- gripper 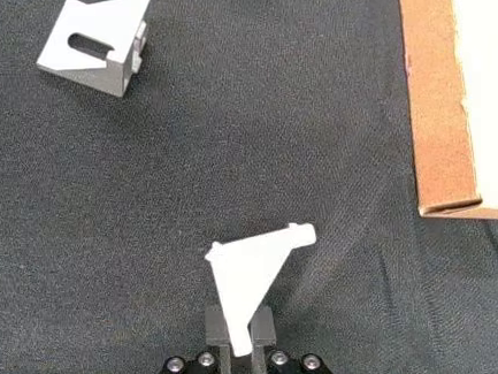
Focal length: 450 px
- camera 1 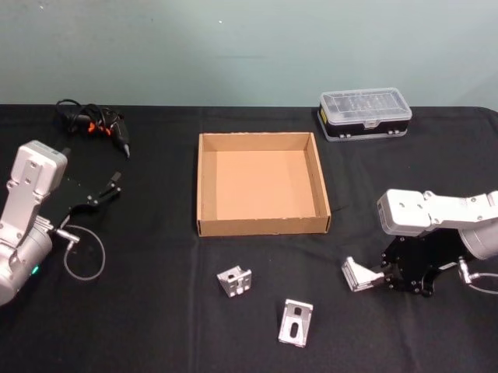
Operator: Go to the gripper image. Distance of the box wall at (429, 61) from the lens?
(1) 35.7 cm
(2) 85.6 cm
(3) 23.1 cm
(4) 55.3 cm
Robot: (3) 23.1 cm
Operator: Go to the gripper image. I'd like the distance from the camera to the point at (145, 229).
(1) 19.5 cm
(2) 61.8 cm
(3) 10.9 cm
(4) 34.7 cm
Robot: (1) 19.5 cm
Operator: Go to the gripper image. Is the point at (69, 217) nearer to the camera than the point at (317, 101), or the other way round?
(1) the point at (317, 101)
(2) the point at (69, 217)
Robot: (2) the point at (69, 217)
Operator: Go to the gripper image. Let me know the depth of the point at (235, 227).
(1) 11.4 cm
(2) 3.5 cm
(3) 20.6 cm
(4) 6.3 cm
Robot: (3) 20.6 cm
